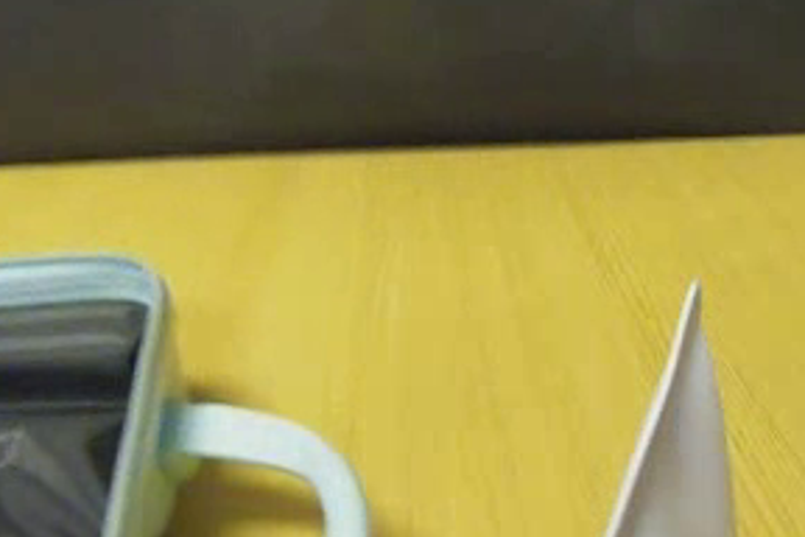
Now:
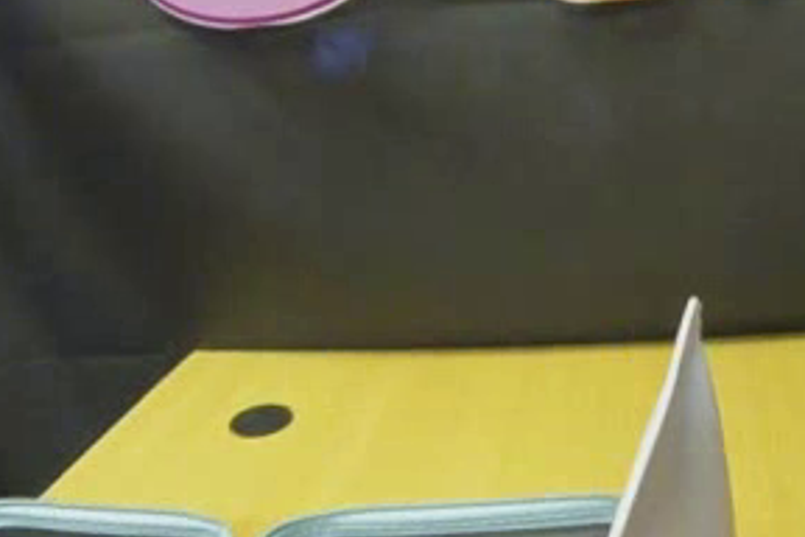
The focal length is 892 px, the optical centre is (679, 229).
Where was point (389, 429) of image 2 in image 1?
out of view
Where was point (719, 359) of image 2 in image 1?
[336, 173]
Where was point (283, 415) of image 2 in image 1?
out of view
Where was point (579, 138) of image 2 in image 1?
out of view
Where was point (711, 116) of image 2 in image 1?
out of view
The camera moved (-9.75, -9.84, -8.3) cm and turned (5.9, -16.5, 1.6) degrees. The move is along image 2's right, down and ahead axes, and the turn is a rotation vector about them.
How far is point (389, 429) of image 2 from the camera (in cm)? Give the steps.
Same point in image 1: out of view, so can't triangulate
Depth ≈ 64.6 cm
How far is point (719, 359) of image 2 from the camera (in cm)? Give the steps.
Same point in image 1: (336, 173)
Lens distortion: too large to triangulate
Depth ≈ 73.5 cm
